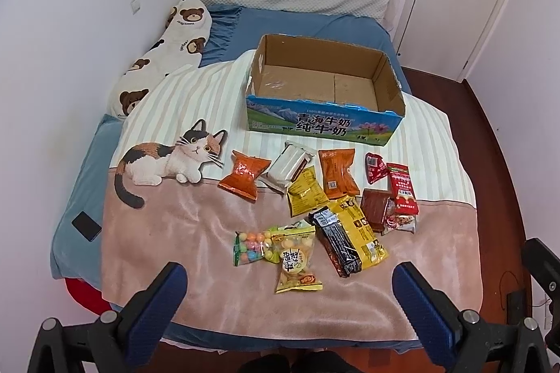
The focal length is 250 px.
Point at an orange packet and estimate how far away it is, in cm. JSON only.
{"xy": [245, 175], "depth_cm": 50.5}
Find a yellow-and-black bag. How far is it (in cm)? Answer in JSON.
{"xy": [354, 235], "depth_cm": 48.8}
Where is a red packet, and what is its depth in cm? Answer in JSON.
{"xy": [402, 189], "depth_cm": 52.2}
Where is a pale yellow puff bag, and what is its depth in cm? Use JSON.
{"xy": [297, 263], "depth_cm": 45.3}
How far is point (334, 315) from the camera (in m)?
0.433
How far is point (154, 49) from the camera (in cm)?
109.9
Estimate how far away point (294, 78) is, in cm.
62.9
